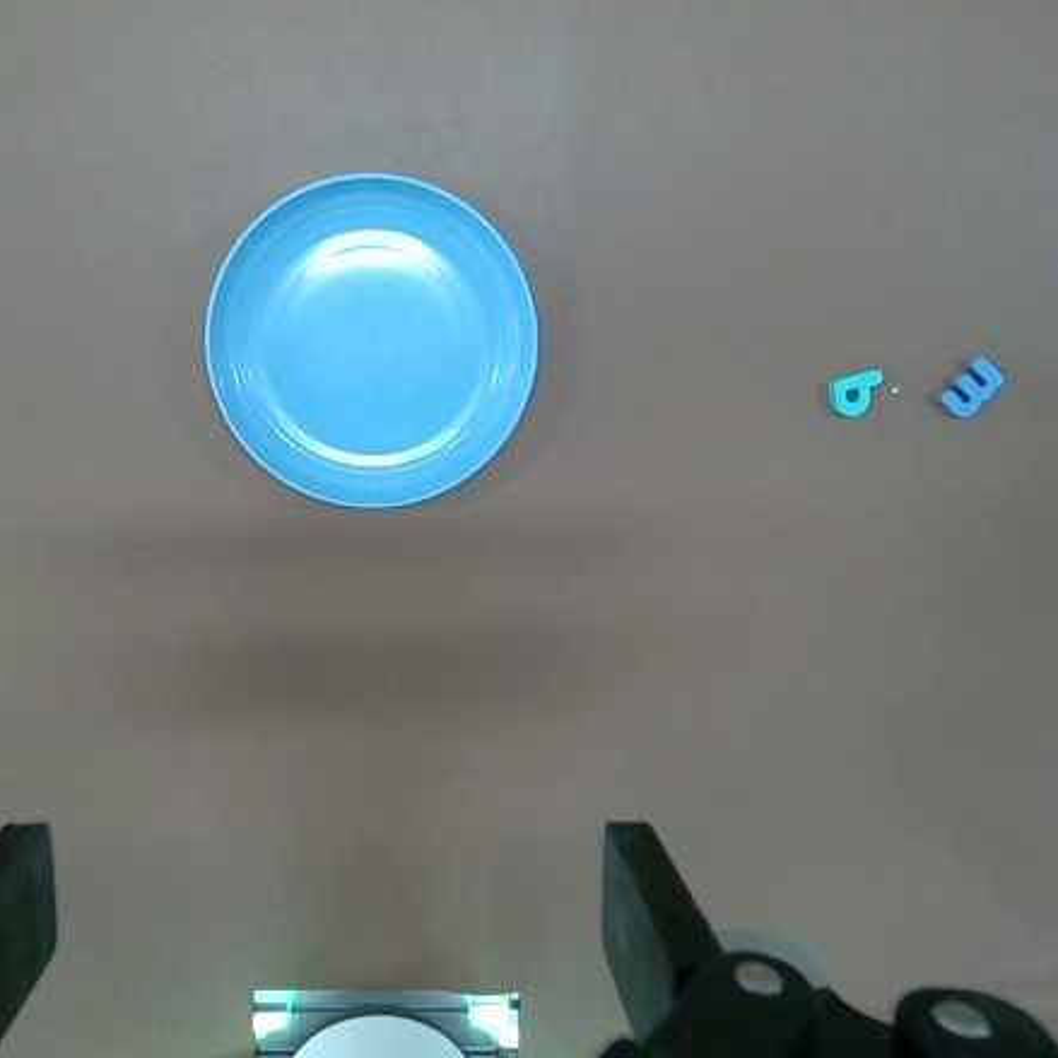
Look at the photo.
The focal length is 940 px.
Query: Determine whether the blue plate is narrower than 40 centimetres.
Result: Yes.
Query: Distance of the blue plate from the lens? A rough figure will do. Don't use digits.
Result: Fifty-seven centimetres.
